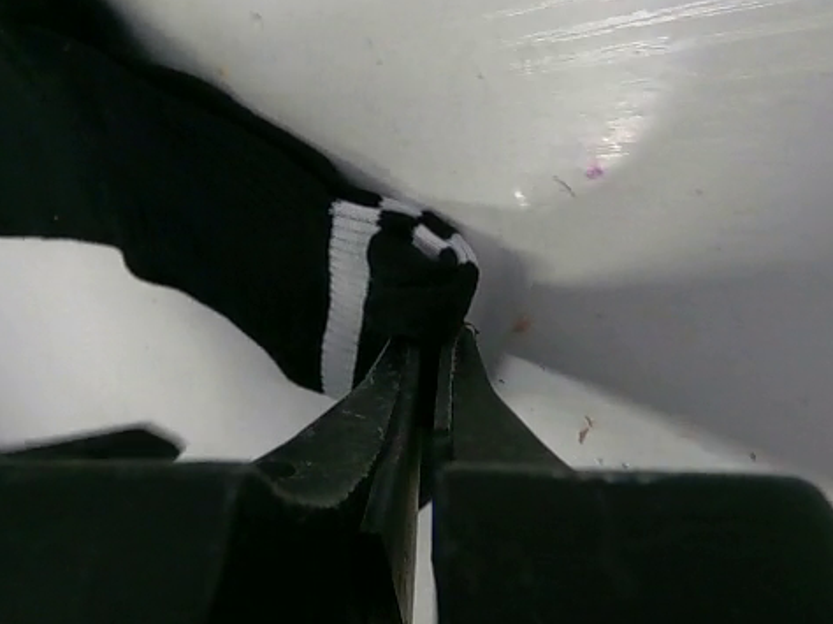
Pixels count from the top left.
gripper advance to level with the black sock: 3.2 inches
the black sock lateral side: left
